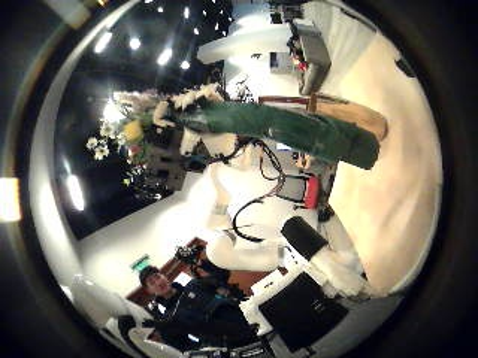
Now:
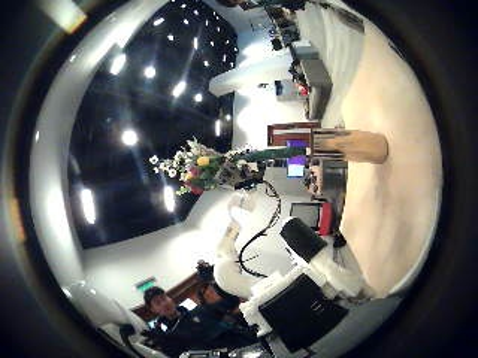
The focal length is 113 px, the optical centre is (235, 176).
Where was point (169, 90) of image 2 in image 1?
[154, 59]
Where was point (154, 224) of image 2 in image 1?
[142, 202]
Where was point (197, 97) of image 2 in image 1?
[184, 65]
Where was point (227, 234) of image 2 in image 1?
[218, 203]
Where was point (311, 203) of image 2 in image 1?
[298, 176]
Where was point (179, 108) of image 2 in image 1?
[165, 77]
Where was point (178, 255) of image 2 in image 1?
[169, 230]
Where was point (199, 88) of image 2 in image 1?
[186, 55]
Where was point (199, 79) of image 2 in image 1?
[186, 46]
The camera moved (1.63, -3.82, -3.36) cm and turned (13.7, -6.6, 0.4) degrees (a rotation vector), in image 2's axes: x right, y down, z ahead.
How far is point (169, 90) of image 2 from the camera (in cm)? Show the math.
Match in image 1: (154, 59)
Lens distortion: too large to triangulate
Depth by eye ≈ 221.8 cm
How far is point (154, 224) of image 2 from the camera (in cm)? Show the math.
Match in image 1: (142, 202)
Lens distortion: too large to triangulate
Depth by eye ≈ 236.1 cm
